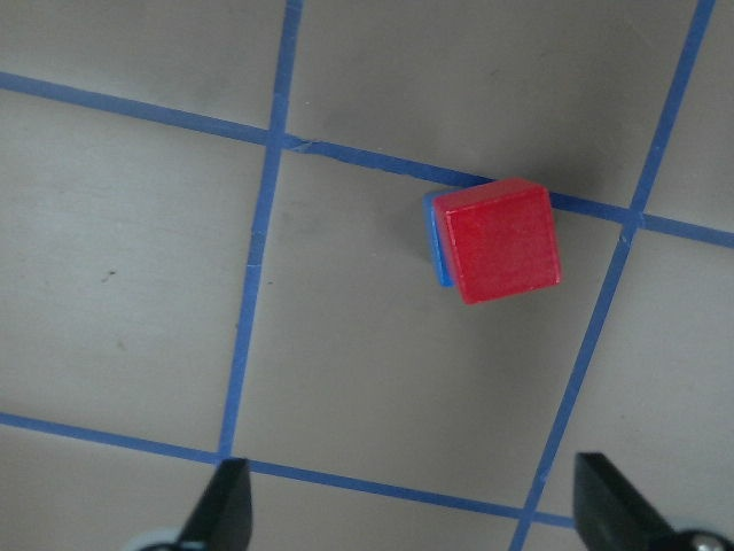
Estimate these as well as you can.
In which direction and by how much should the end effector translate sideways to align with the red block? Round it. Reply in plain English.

Probably 5 cm right.

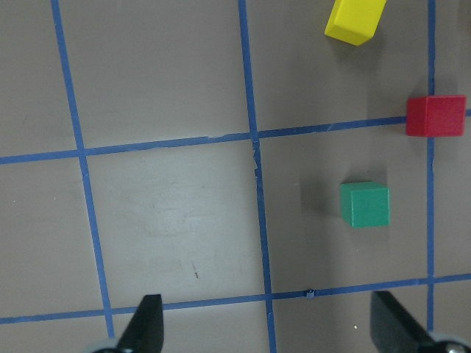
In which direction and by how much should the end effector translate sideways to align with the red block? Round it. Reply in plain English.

Probably 23 cm right.

